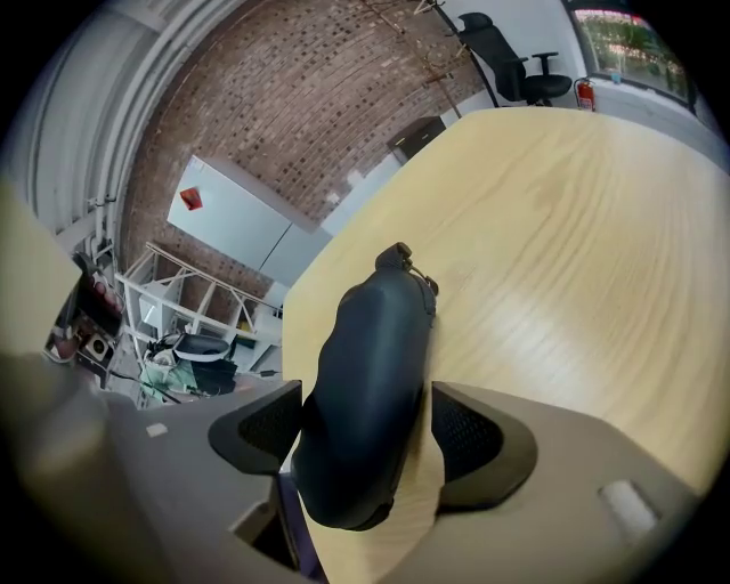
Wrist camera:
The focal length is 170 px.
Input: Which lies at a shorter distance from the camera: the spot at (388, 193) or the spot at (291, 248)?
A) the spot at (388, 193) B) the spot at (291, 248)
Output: A) the spot at (388, 193)
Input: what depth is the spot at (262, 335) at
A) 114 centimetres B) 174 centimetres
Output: B) 174 centimetres
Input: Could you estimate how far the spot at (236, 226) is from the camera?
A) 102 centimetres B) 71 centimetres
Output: A) 102 centimetres
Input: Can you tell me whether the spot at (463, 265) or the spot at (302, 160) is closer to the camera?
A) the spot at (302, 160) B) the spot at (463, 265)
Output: B) the spot at (463, 265)
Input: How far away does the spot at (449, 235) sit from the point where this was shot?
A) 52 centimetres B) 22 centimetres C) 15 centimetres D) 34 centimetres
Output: C) 15 centimetres
